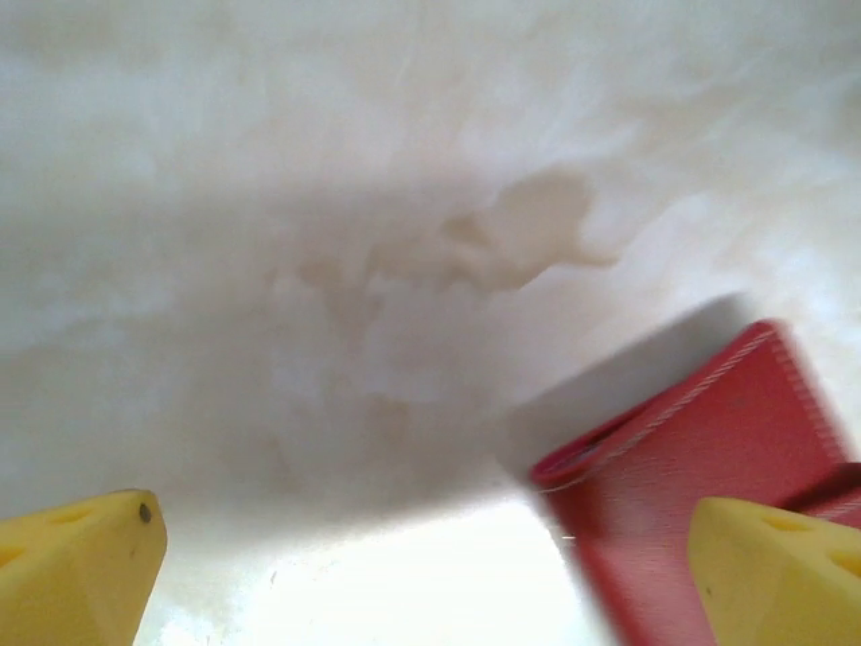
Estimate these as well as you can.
claw tip to the red wallet at <743, 431> distance (centimetres): 8.6
